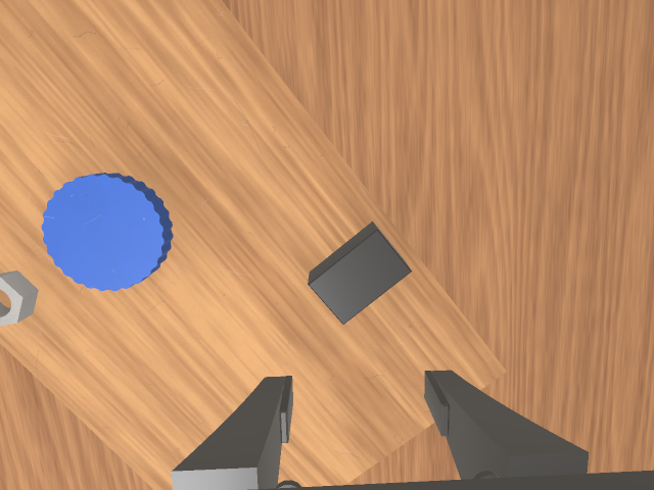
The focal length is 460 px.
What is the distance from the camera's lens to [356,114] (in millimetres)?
239

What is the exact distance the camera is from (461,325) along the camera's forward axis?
262 millimetres

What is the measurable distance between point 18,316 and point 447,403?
23.1 centimetres

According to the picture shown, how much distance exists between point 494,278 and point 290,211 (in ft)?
0.401

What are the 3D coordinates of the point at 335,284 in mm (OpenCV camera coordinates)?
(5, 20, 231)

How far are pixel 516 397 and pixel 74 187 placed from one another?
27.4 cm

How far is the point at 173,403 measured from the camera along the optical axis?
27.2 cm

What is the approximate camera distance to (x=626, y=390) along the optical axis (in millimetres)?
274

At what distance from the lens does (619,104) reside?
0.781 feet

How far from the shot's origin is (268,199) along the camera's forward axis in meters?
0.246

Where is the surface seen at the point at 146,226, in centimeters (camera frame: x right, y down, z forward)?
(-9.1, -1.0, 23.5)

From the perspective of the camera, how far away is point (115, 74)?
0.233 m

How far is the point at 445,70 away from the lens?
235 millimetres

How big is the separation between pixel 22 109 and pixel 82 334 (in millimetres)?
123
